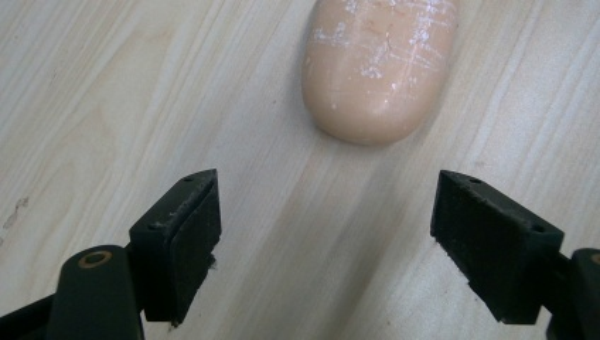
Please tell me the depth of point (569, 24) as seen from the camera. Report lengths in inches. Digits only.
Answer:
5.4
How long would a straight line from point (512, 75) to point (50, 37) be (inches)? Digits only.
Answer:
9.2
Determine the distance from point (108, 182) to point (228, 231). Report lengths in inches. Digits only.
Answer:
2.6
